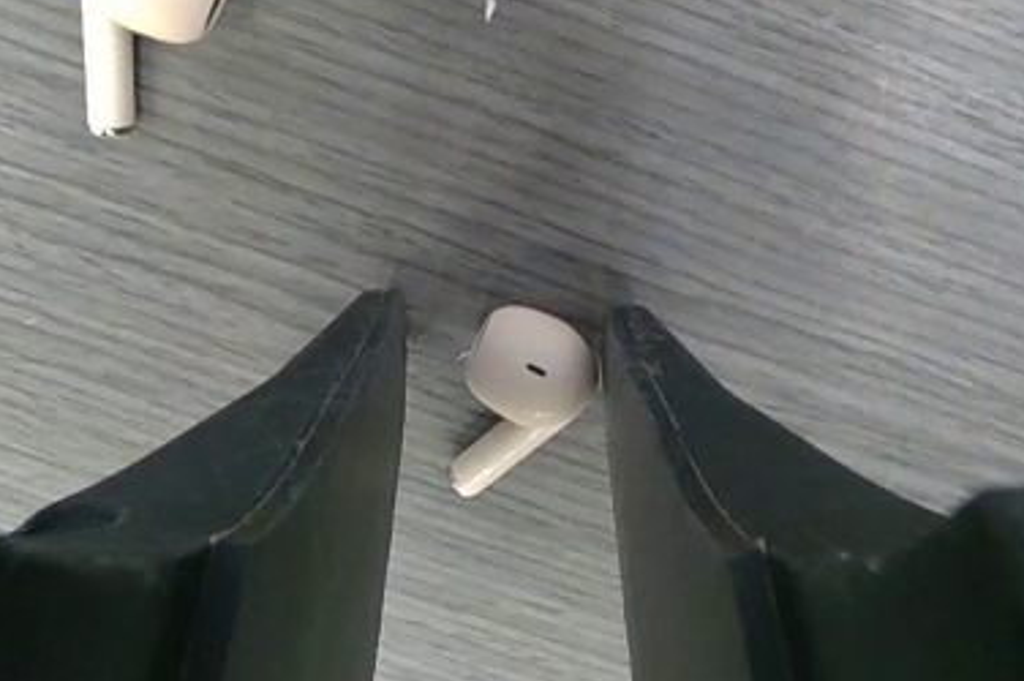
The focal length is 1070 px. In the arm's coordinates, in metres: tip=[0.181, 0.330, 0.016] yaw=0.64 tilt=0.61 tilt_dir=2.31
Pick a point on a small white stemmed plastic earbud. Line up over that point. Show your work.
Small white stemmed plastic earbud: pixel (529, 360)
Spot straight below the gripper: (499, 331)
Offset right in the image ~ 0.005 m
Offset up in the image ~ -0.002 m
Image right, in the arm's axes = (cos(yaw), sin(yaw)) = (cos(0.64), sin(0.64)) = (0.802, 0.597)
Image up, in the arm's axes = (-sin(yaw), cos(yaw)) = (-0.597, 0.802)
Move = offset right * image right + offset up * image up = 0.005 * (0.802, 0.597) + (-0.002) * (-0.597, 0.802) = (0.005, 0.001) m
Goal = tip + move = (0.181, 0.330) + (0.005, 0.001) = (0.186, 0.331) m
Length of the move = sqrt(0.005**2 + 0.001**2) = 0.005 m
Lined up already (within 0.02 m)? 0.005 < 0.02, so yes
